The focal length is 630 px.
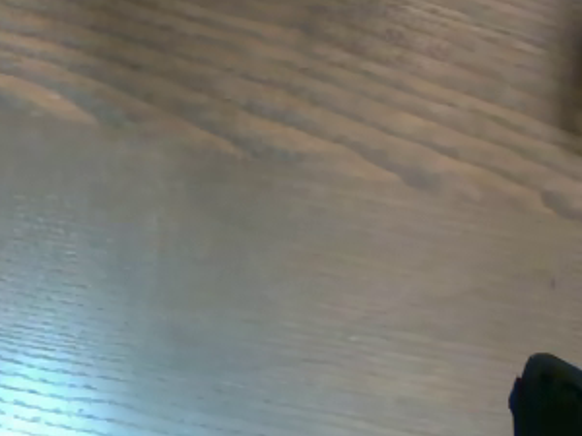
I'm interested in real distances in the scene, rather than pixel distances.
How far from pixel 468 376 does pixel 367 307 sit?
68 mm

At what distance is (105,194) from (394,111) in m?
0.158

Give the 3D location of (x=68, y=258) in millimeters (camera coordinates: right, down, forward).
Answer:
(-109, 20, 299)

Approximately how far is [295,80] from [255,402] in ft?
0.544

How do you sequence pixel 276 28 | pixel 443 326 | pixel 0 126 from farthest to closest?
1. pixel 443 326
2. pixel 276 28
3. pixel 0 126

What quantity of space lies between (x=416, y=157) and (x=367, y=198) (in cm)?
3.5

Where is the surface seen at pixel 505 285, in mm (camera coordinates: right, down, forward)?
(114, 36, 363)

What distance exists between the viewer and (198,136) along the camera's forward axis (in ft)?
1.030

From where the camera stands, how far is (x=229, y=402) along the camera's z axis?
1.059ft

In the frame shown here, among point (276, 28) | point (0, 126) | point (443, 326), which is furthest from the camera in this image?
point (443, 326)

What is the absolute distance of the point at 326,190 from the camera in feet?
1.094

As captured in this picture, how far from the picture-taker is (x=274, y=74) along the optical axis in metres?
0.324

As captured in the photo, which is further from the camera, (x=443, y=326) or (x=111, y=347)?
(x=443, y=326)

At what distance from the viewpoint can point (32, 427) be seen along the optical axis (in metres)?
0.297

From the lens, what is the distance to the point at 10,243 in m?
0.291

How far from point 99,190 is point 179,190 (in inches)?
1.55

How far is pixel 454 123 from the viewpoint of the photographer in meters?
0.352

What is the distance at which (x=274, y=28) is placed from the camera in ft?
1.060

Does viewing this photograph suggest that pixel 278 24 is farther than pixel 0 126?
Yes

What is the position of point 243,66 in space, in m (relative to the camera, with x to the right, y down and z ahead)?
(-0.025, -0.078, 0.319)

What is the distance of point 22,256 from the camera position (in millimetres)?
293

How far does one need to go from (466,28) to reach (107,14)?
0.635ft

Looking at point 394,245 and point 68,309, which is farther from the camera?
point 394,245
